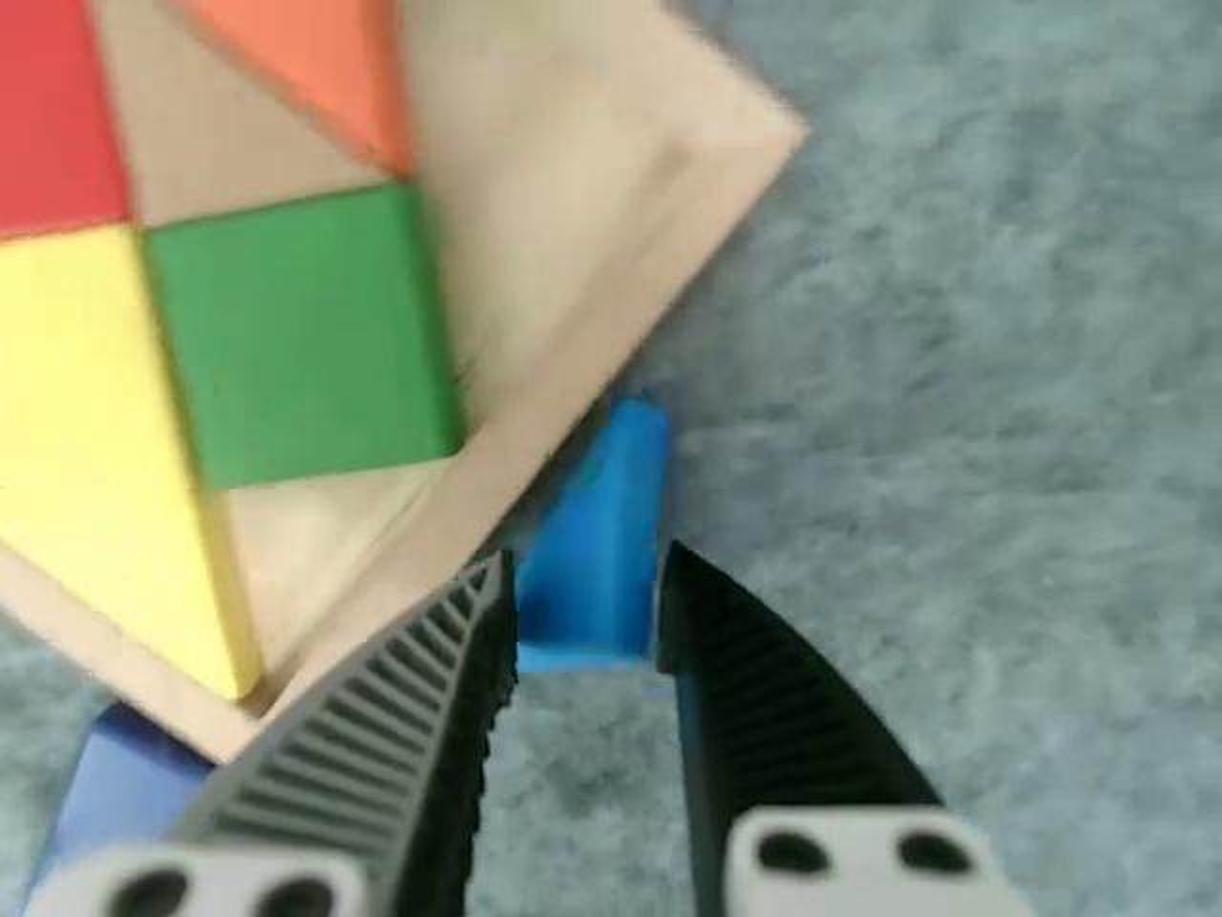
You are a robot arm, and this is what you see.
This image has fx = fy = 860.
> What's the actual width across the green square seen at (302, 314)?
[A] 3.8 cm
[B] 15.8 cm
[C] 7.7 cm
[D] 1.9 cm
[A] 3.8 cm
